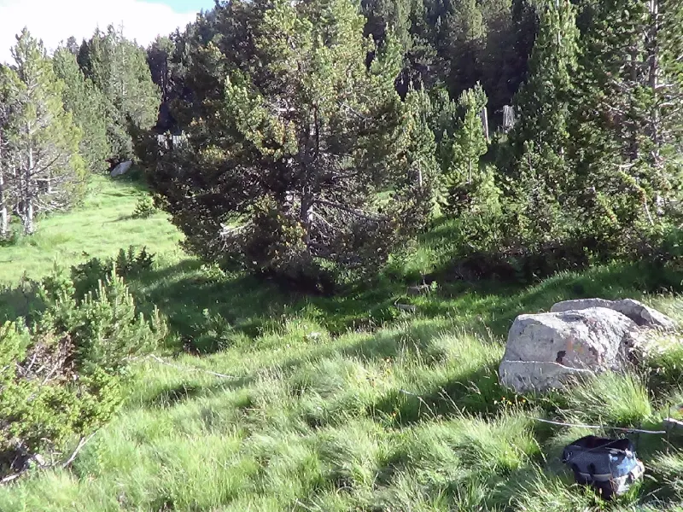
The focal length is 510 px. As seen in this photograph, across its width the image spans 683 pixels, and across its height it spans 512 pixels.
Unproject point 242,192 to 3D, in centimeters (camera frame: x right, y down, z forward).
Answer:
(-196, -126, 1015)

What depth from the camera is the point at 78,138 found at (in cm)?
2945

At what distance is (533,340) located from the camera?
13.0 ft

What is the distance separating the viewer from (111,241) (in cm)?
2052

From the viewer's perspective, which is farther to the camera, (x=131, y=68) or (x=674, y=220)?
(x=131, y=68)

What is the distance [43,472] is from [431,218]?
35.2ft

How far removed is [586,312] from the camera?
4.12 metres

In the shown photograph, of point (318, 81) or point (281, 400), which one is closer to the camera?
point (281, 400)

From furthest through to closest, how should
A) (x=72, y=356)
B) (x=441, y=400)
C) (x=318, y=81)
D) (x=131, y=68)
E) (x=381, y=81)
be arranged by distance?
(x=131, y=68) > (x=381, y=81) > (x=318, y=81) > (x=72, y=356) > (x=441, y=400)

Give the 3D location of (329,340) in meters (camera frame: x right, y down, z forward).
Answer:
(-0.19, 1.28, 7.73)

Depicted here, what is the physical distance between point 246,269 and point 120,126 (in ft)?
128

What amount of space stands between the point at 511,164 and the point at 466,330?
511 inches

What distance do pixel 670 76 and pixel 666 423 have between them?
41.8ft

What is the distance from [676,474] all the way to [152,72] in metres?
74.5

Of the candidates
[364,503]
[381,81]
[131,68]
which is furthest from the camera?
[131,68]

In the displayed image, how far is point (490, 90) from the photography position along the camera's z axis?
142 ft

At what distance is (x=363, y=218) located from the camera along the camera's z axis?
33.9 ft

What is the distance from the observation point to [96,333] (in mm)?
5688

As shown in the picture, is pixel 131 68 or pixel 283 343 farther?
pixel 131 68

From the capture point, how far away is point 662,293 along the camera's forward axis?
22.0 feet

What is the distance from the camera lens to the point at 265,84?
34.5 feet

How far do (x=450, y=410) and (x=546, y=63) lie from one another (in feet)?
58.9

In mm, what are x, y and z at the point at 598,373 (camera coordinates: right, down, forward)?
(1848, 843, 3670)
